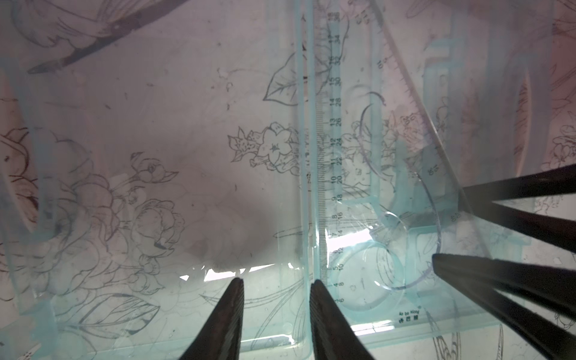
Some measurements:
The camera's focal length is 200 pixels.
lens-to-point at (277, 299) distance = 12.8 cm
est. distance the point at (61, 22) to the point at (490, 49) = 24.1 cm
farther object (the point at (490, 49) | the point at (165, 22)) = the point at (490, 49)
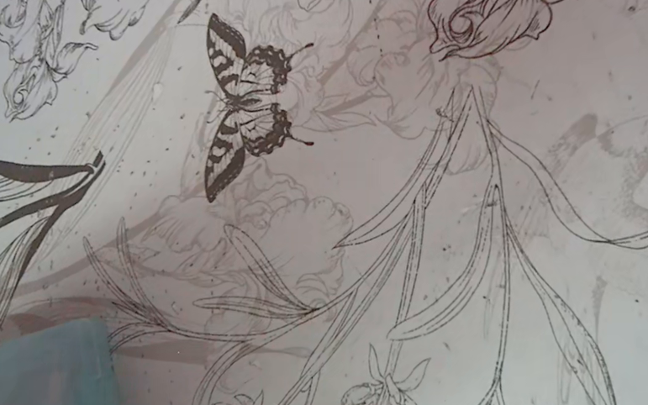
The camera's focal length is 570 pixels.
lens-to-point at (478, 119) distance = 23.5 cm
est. distance the point at (632, 258) to the point at (233, 314) = 18.7 cm
farther object (the point at (632, 258) | the point at (136, 317)) = the point at (136, 317)
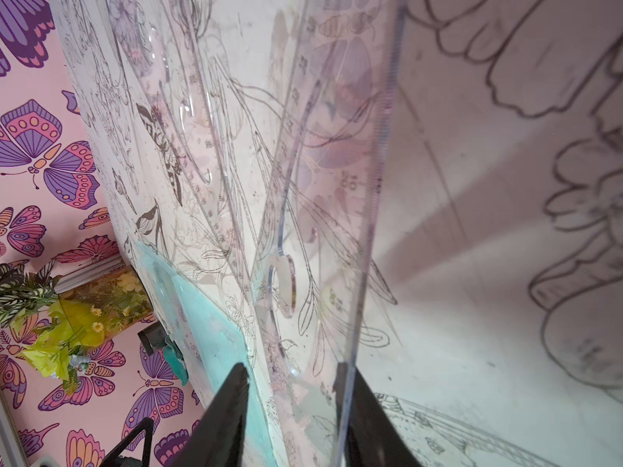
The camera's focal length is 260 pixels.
lens-to-point at (254, 98) distance = 11.7 cm
est. distance the point at (49, 398) to the point at (254, 98) = 101.4 cm
farther object (the point at (334, 164) | the point at (351, 39)) = the point at (334, 164)
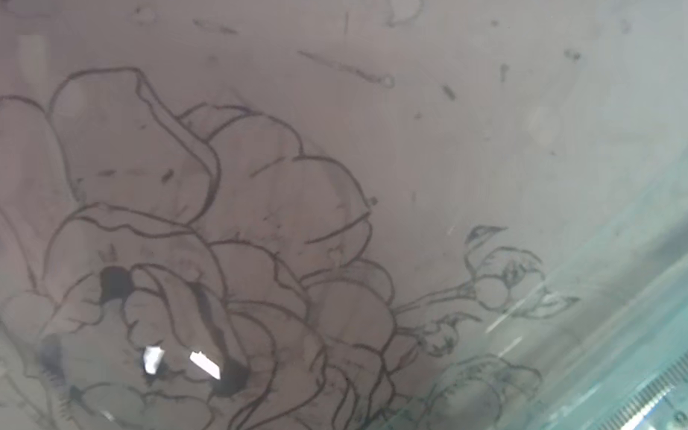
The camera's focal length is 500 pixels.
lens-to-point at (402, 119) distance = 9.4 cm
est. distance the point at (320, 312) to the point at (253, 136) = 3.5 cm
